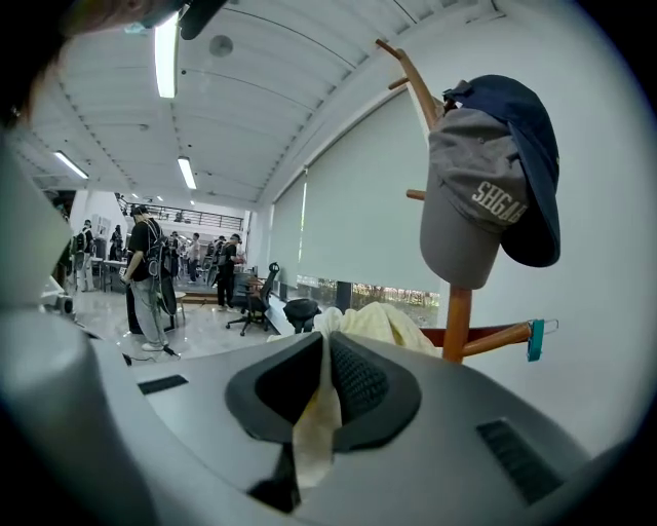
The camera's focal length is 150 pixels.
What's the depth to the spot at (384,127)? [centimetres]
Around 103.7 cm.
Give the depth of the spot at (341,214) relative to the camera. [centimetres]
About 143.1 cm from the camera.
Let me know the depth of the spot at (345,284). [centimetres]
141.9 cm.
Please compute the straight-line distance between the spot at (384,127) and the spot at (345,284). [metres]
Around 1.420 m, point to point.
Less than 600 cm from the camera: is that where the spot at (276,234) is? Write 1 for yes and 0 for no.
1
